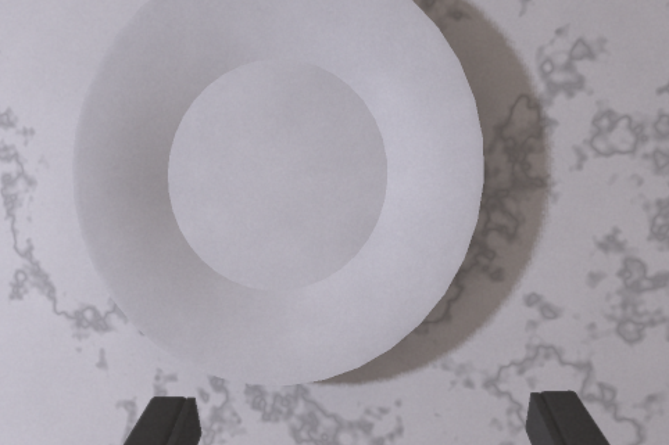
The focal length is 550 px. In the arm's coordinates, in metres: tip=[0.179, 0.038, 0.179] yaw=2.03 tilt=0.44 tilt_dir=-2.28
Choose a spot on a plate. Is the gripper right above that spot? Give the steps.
Plate: at (278, 167)
Going straight down, the gripper lands at: (403, 339)
Offset right in the picture ≈ -0.050 m
Offset up in the picture ≈ 0.073 m
Picture right, in the arm's axes = (cos(yaw), sin(yaw)) = (cos(2.03), sin(2.03)) = (-0.443, 0.896)
Picture up, in the arm's axes = (-sin(yaw), cos(yaw)) = (-0.896, -0.443)
Move = offset right × picture right + offset up × picture up = -0.050 × (-0.443, 0.896) + 0.073 × (-0.896, -0.443) = (-0.043, -0.077) m
Goal = tip + move = (0.179, 0.038) + (-0.043, -0.077) = (0.136, -0.039) m
Distance to move = √((-0.043)² + (-0.077)²) = 0.088 m
Lined up (within 0.02 m)? 0.088 ≥ 0.02, so no
